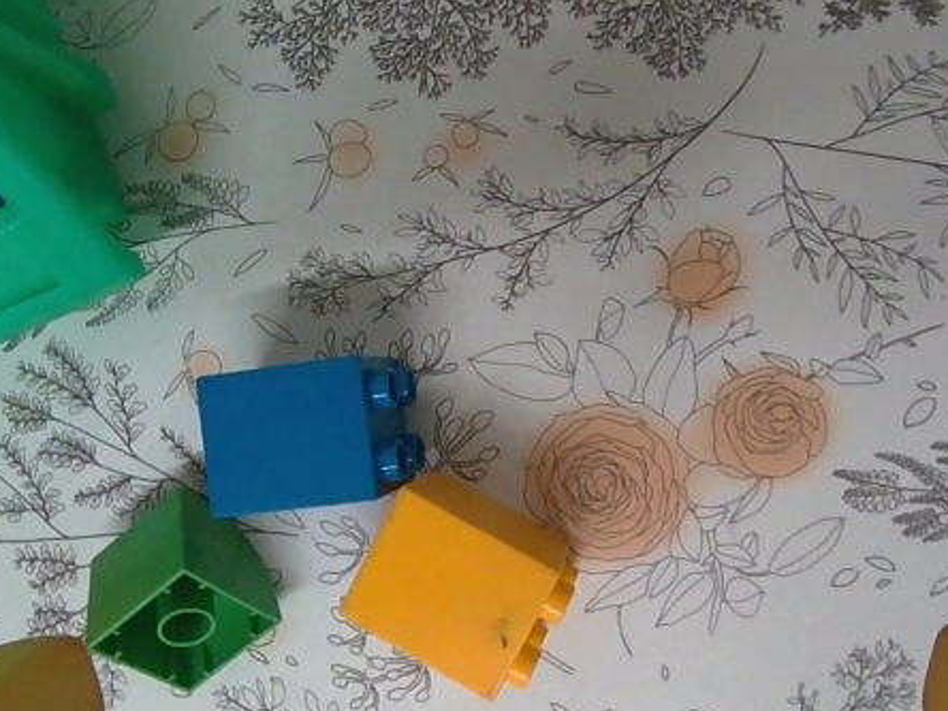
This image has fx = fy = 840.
Query: If the robot shifts sideways to the camera's left, does it go away from or toward the green lego located at <182, 590>?
Result: toward
Query: With x increasing rightward in the image, would sorting the list [the yellow lego located at <462, 581>, the blue lego located at <299, 436>] by ascending x leave it unchanged?
Result: no
Query: In pixel coordinates where y counts downward from the top row, which of the yellow lego located at <462, 581> or the blue lego located at <299, 436> has the smaller y value?
Result: the blue lego
